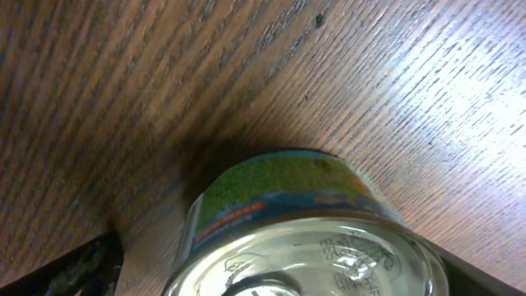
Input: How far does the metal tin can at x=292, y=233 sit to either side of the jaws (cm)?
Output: 0.8 right
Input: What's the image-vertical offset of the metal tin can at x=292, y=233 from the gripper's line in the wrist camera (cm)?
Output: 2.9 up
